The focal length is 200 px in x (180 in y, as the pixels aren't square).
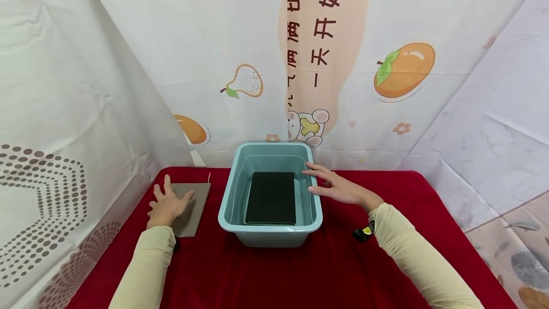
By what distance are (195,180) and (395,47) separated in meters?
0.726

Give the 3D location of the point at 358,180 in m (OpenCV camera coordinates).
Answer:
(0.305, 0.106, 0.750)

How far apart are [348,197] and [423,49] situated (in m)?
0.416

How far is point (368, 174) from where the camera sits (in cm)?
76.7

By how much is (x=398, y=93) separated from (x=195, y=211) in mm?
702

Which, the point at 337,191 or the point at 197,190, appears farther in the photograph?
the point at 197,190

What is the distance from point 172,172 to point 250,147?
343mm

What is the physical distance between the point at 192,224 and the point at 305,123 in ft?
1.573

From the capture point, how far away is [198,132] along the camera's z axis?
2.109ft

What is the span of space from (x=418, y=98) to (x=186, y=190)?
0.768 meters

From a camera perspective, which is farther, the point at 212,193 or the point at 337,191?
the point at 212,193

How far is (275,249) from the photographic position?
52.9cm

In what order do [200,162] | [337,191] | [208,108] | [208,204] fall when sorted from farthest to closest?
[200,162], [208,204], [208,108], [337,191]

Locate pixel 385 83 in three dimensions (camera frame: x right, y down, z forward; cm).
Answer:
(28.3, -20.8, 51.9)

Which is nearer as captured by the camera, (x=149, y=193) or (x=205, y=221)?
(x=205, y=221)

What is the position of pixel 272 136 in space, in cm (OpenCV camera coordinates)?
(-1.5, -6.5, 64.4)

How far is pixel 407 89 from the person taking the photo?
52.6 cm

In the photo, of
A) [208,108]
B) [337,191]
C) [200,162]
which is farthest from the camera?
[200,162]

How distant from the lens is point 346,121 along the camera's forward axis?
1.980 feet

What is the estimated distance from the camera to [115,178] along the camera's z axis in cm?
50.2

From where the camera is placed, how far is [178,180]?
0.704m

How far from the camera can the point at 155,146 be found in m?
0.701

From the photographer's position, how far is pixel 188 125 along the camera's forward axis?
616 millimetres
